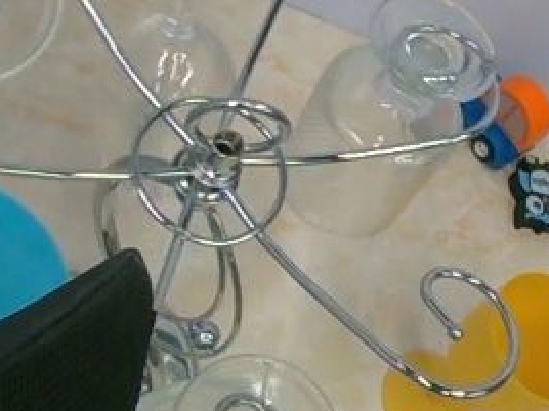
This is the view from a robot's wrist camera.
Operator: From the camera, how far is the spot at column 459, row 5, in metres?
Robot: 0.747
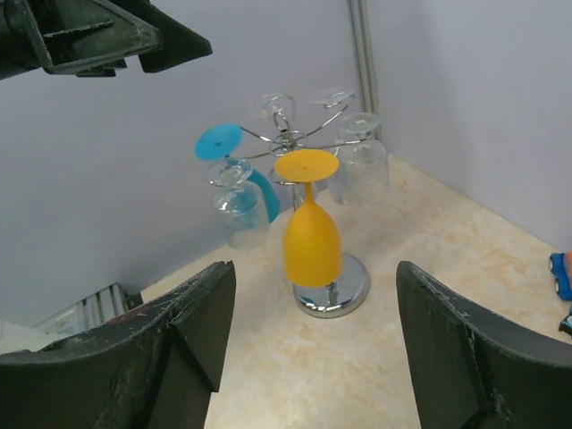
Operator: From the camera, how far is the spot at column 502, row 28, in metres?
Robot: 0.569
